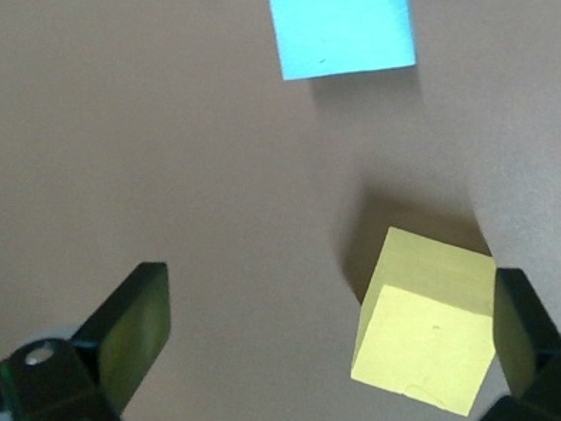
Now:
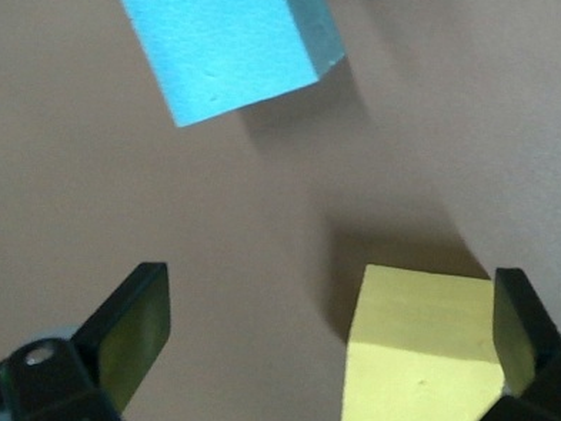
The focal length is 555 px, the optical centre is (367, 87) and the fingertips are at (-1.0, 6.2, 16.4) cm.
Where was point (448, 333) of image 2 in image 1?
[461, 292]
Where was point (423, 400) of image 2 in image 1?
[433, 342]
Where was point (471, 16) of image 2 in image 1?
[529, 34]
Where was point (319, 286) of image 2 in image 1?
[342, 238]
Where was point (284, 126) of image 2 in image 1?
[346, 93]
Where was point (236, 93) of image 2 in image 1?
[342, 61]
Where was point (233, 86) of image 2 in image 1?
[341, 54]
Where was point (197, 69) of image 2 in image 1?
[314, 34]
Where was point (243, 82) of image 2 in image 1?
[351, 52]
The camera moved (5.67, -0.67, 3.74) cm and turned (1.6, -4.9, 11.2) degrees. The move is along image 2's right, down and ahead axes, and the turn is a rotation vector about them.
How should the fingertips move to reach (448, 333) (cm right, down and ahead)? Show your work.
In image 1: (461, 292)
Lens distortion: small
Corrected for the turn = (461, 292) rotated by (-1.6, 4.9, -11.2) degrees = (553, 287)
Shift in x = 553 - 448 = 105 px
Pixels from centre = 553 - 367 = 186 px
Depth = (focal length * move right - pixels from centre * move ahead) / shift = (555 * 5.67 - 186 * 3.74) / 105 = (3146.85 - 695.64) / 105 = 2451.21 / 105 = 23.3 cm
Right of the camera = (x - centre x) * depth / focal length = (448 - 367) * 23.3 / 555 = 3.4 cm
Down from the camera = (y - centre y) * depth / focal length = (333 - 87) * 23.3 / 555 = 10.3 cm
From the fingertips = (right, down, depth) - fingertips = (3.4, 10.3, 23.3) - (-1.0, 6.2, 16.4) = (4.4, 4.1, 6.9) cm
Between the fingers? no
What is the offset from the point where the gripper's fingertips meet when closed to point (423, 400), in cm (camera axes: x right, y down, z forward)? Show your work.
In image 1: (433, 342)
Lens distortion: small
Corrected for the turn = (433, 342) rotated by (-1.6, 4.9, -11.2) degrees = (534, 343)
Shift in x = 534 - 423 = 111 px
Pixels from centre = 534 - 367 = 167 px
Depth = (focal length * move right - pixels from centre * move ahead) / shift = (555 * 5.67 - 167 * 3.74) / 111 = (3146.85 - 624.58) / 111 = 2522.27 / 111 = 22.7 cm
Right of the camera = (x - centre x) * depth / focal length = (423 - 367) * 22.7 / 555 = 2.3 cm
Down from the camera = (y - centre y) * depth / focal length = (400 - 87) * 22.7 / 555 = 12.8 cm
From the fingertips = (right, down, depth) - fingertips = (2.3, 12.8, 22.7) - (-1.0, 6.2, 16.4) = (3.3, 6.6, 6.3) cm
Between the fingers? no
